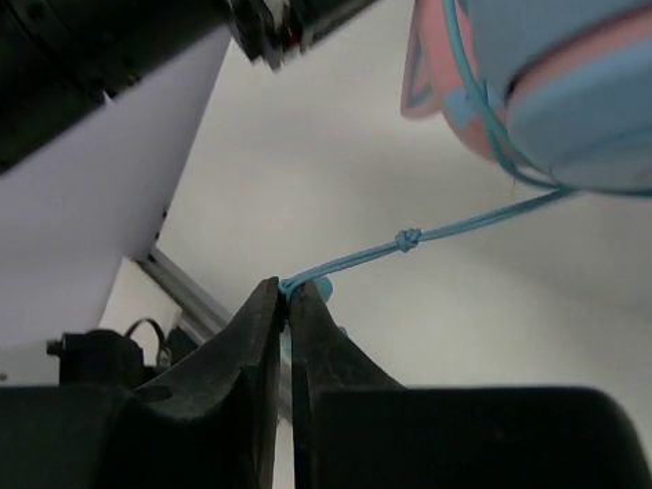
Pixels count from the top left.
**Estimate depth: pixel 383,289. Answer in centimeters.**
About 38 centimeters.

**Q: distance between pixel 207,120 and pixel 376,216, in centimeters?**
About 32 centimeters.

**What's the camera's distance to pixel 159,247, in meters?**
About 0.66 meters.

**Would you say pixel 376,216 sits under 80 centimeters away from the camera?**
Yes.

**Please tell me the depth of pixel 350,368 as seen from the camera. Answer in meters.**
About 0.09 meters.

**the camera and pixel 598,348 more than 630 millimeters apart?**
No.

